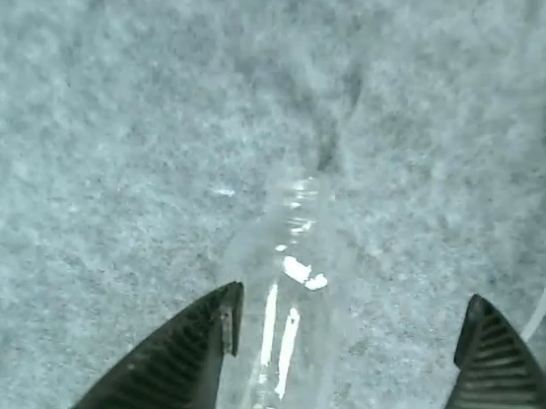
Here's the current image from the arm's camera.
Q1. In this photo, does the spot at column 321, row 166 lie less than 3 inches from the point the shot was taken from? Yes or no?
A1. No.

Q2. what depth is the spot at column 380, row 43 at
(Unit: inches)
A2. 5.5 inches.

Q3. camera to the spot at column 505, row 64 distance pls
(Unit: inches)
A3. 5.6 inches.

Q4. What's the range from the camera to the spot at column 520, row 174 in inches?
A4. 6.0 inches.

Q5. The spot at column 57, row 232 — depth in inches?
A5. 6.2 inches.

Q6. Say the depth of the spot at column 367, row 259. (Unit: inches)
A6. 6.3 inches.

